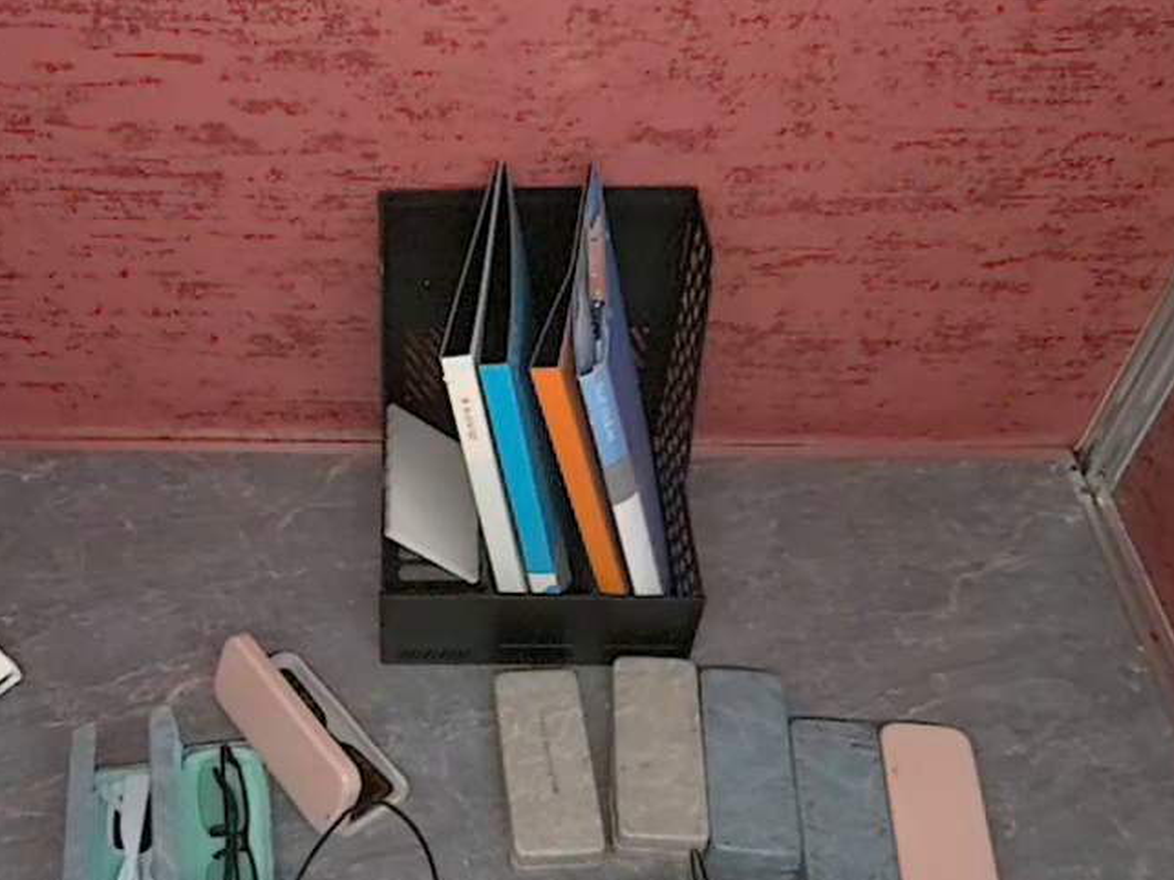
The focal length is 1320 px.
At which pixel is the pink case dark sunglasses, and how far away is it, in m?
(342, 783), 0.926 m
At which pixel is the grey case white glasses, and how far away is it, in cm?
(121, 826), 96.1 cm
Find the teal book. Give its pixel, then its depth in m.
(533, 500), 0.949 m
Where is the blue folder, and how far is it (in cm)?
(637, 498), 94.7 cm
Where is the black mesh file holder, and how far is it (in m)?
(436, 611), 1.029 m
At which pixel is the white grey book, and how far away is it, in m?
(436, 502), 1.114 m
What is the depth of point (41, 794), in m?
1.00
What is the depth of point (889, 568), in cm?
115.2
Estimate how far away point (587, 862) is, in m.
0.95
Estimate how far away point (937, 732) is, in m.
1.02
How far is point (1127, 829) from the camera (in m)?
0.99
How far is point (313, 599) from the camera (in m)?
1.13
